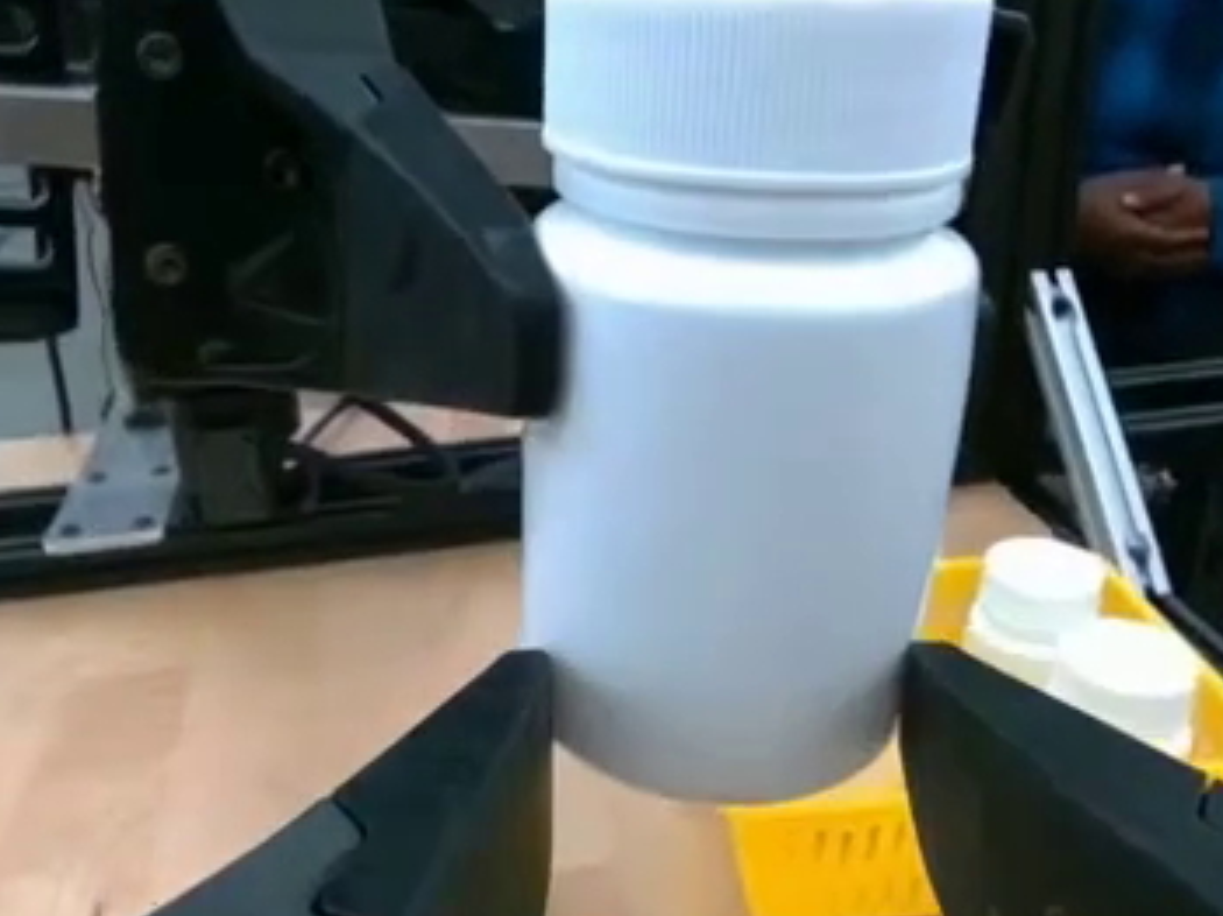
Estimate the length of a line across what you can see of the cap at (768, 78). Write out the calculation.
True size ≈ 3.4 cm
Endpoints: (546, 54), (976, 102)
Size in pixels = √((976 - 546)² + (102 - 54)²) = 433 px
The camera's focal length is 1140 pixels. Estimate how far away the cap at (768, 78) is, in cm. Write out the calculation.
Distance = focal length × true size / size in pixels = 1140 × 3.4 / 433 = 9.0 cm
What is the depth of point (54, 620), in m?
0.471
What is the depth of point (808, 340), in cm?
8.7
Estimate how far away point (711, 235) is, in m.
0.087
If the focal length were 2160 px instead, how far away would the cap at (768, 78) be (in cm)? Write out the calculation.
Distance = focal length × true size / size in pixels = 2160 × 3.4 / 433 = 17.0 cm
